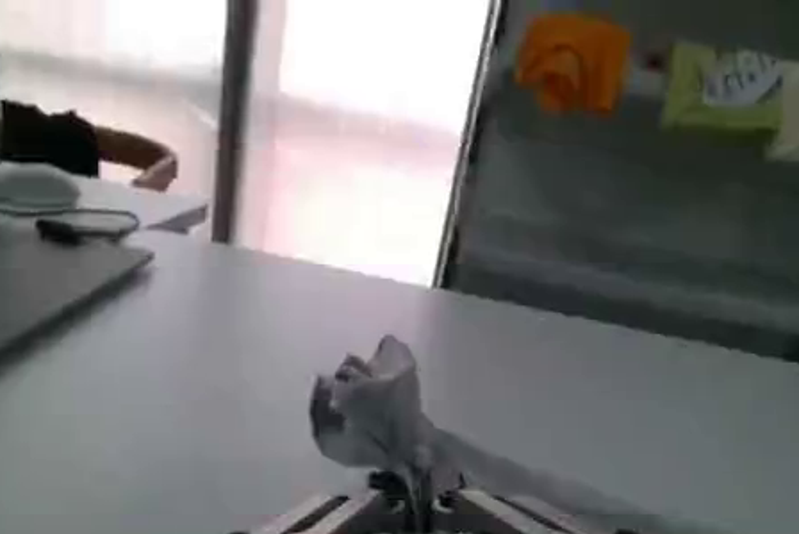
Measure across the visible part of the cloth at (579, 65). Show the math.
Actual span ≈ 18.1 cm
Opposite edges: (520, 54), (623, 74)
Span in the image = sqrt((623 - 520)^2 + (74 - 54)^2) = 105 px
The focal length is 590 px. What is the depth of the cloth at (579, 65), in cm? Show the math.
Distance = focal length * actual span / span in the image = 590 * 18.1 / 105 = 101.7 cm
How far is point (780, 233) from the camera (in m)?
1.415
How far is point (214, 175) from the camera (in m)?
1.783
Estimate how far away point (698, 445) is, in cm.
39.5
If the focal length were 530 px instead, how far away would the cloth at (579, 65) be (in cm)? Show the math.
Distance = focal length * actual span / span in the image = 530 * 18.1 / 105 = 91.4 cm
